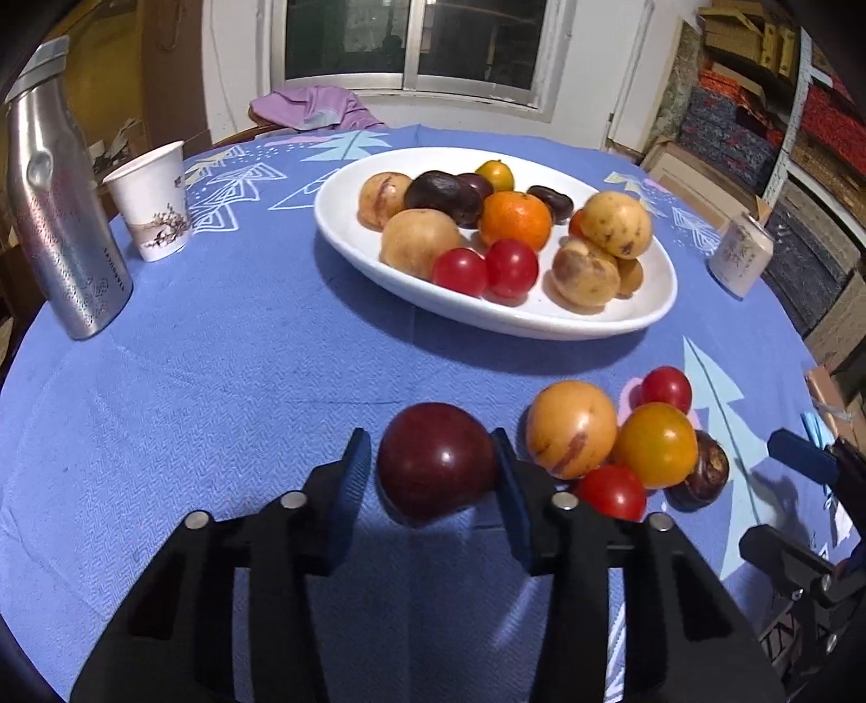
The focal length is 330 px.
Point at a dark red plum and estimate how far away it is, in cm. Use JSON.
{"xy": [436, 468], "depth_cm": 9.4}
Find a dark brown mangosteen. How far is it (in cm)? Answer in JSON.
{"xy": [701, 471], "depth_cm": 10.7}
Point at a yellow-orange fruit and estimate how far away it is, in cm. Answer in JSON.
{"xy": [571, 428], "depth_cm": 11.2}
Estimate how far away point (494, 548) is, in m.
0.107
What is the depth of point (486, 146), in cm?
40.1
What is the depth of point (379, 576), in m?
0.097
